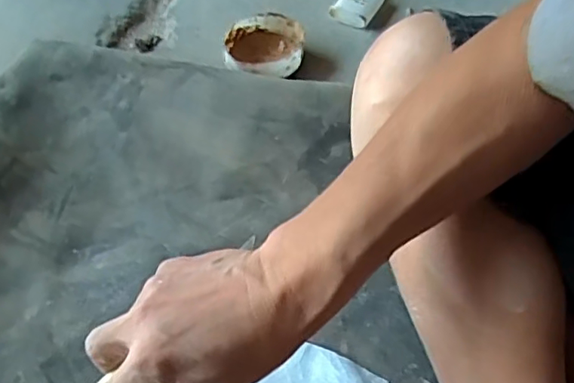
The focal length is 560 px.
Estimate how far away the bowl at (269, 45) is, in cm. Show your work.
Endpoints: (223, 44), (304, 44)
Physical span ≈ 10.0 cm
Apparent span = 304 − 223 = 81 px
Distance = focal length × physical span / apparent span = 560 × 10.0 / 81 = 69.1 cm
